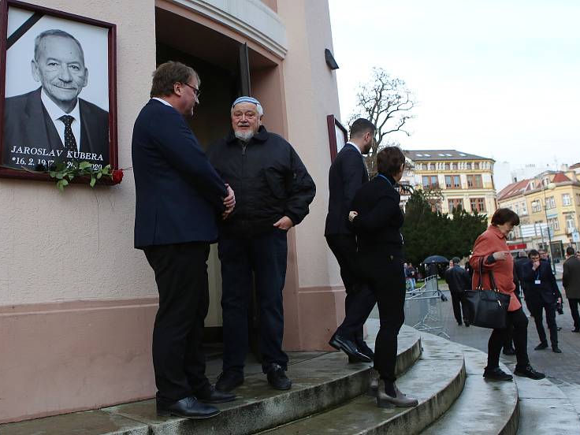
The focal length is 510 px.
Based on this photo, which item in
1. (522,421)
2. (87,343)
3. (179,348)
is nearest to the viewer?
(179,348)

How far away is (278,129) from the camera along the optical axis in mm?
5937

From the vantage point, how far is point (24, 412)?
308cm

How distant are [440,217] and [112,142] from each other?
4388 cm

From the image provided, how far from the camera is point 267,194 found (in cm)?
364

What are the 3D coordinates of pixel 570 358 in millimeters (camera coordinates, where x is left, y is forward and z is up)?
(-4280, 7862, -2155)

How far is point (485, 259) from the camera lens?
5.31m

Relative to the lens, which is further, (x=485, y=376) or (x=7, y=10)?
(x=485, y=376)

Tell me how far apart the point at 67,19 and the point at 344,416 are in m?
3.38

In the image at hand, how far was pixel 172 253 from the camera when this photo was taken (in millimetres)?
2845

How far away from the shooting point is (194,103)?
3.24 meters

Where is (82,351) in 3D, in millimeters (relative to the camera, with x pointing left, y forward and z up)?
(1350, 3329, -873)

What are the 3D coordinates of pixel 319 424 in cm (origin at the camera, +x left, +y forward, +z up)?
(-18, 322, -129)

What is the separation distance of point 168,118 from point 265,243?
1.15 metres

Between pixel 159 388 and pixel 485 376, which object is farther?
pixel 485 376

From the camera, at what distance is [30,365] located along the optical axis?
314 cm

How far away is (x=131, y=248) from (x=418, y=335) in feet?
12.8

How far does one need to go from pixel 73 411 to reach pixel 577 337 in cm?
1003

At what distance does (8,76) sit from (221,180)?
1652mm

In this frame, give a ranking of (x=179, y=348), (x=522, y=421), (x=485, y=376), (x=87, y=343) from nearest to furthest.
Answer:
(x=179, y=348), (x=87, y=343), (x=522, y=421), (x=485, y=376)

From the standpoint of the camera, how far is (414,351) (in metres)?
5.44

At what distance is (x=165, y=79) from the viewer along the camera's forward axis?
3.08 meters
